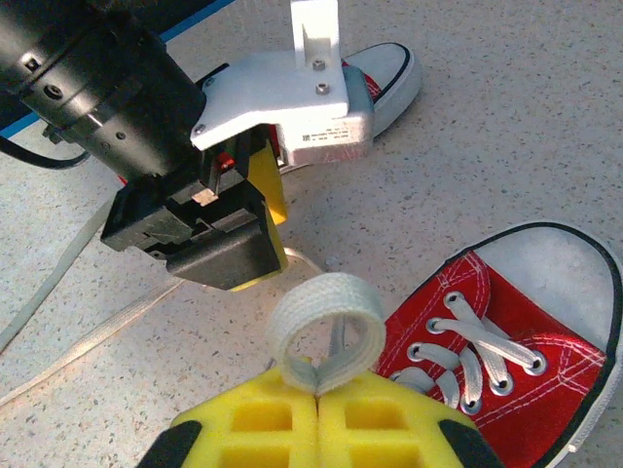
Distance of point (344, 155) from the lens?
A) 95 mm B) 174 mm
B
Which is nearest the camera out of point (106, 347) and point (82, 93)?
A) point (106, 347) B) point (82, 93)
B
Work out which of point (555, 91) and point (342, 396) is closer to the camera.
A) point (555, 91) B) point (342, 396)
B
